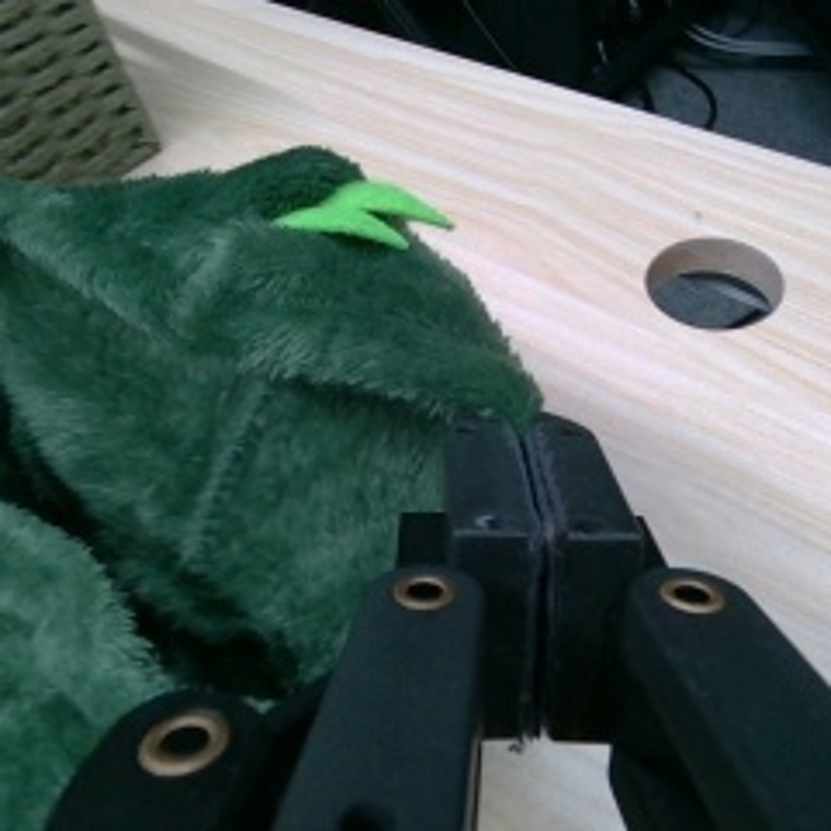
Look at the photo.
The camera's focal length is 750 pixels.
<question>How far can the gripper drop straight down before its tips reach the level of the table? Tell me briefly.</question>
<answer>I'd estimate 11.5cm.</answer>
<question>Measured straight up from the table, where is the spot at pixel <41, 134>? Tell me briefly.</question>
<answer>Its height is 3.9cm.</answer>
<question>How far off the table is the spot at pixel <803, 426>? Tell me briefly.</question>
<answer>It's 0.0cm up.</answer>
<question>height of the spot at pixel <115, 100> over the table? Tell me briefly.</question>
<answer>It's 3.5cm up.</answer>
